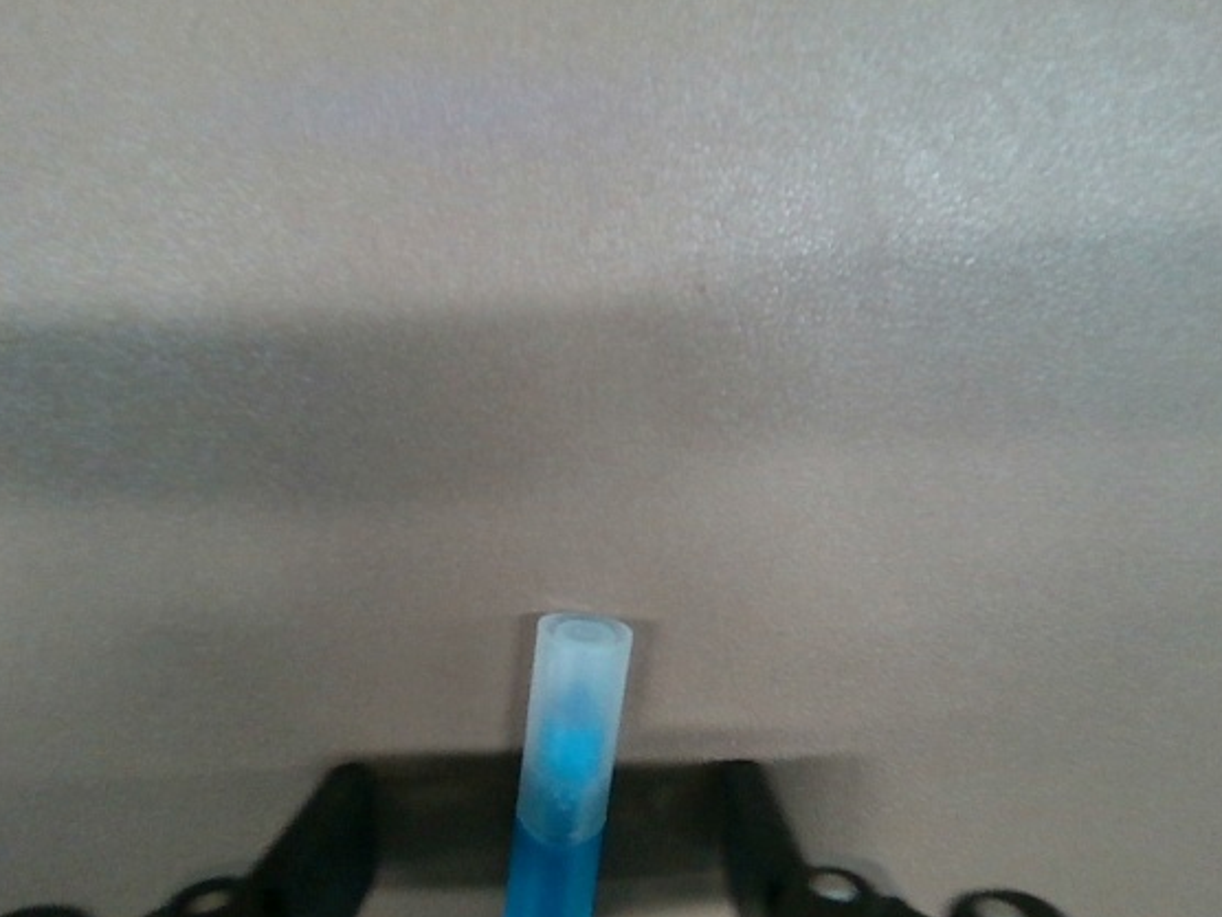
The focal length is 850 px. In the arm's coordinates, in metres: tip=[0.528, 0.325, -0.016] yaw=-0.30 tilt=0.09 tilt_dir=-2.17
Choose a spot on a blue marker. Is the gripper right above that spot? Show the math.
Blue marker: at (565, 838)
Where the gripper would land: (547, 797)
Gap right in the image: about 0.006 m
Gap up in the image: about 0.009 m, after correcting for the viewing angle (in raw pixels, the point is below the landing spot)
Image right, in the arm's axes = (cos(yaw), sin(yaw)) = (cos(-0.30), sin(-0.30)) = (0.955, -0.296)
Image up, in the arm's axes = (-sin(yaw), cos(yaw)) = (0.296, 0.955)
Move = gap right * image right + gap up * image up = 0.006 * (0.955, -0.296) + 0.009 * (0.296, 0.955) = (0.008, 0.007) m
Goal = tip + move = (0.528, 0.325) + (0.008, 0.007) = (0.536, 0.332) m
Distance to move = sqrt(0.008^2 + 0.007^2) = 0.011 m
Lined up (within 0.02 m)? 0.011 < 0.02, so yes
